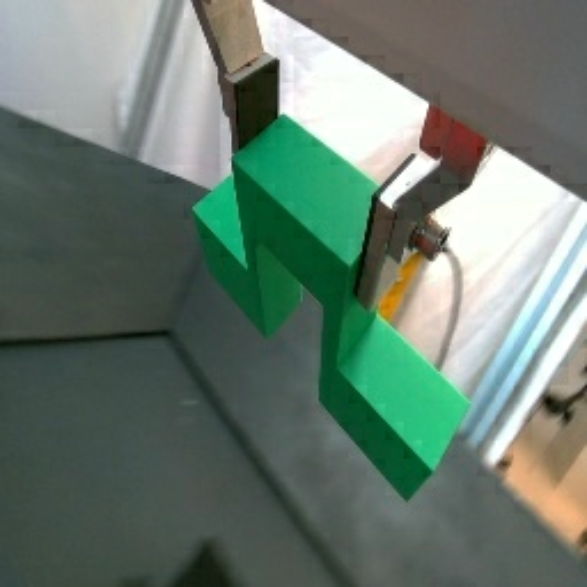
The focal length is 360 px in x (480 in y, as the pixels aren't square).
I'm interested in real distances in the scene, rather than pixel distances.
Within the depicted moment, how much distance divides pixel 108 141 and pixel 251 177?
988 mm

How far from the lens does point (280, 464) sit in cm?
47.7

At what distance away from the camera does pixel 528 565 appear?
0.41m

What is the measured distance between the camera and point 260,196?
0.436ft

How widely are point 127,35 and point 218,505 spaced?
89.1 cm

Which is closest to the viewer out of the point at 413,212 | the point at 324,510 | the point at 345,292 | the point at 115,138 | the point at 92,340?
the point at 413,212

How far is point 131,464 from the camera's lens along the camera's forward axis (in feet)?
1.24

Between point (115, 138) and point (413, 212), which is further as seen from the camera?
point (115, 138)

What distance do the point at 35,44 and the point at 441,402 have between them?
97.7 centimetres

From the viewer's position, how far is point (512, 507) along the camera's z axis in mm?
432

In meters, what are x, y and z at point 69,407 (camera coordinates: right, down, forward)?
(-0.236, 0.091, 0.388)

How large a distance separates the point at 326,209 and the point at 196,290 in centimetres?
52.1

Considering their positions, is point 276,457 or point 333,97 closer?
point 276,457

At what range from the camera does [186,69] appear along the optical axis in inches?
35.58

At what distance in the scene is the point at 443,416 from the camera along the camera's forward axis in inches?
5.62

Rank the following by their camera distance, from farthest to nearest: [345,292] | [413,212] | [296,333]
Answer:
[296,333] > [345,292] > [413,212]

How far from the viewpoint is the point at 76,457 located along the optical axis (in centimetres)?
35.0

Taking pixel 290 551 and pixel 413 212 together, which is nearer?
pixel 413 212

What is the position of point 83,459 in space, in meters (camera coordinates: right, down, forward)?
(-0.201, 0.122, 0.353)

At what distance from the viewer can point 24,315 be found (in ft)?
1.35

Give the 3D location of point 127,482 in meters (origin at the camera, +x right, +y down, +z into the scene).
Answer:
(-0.161, 0.142, 0.361)

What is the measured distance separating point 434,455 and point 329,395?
0.05m
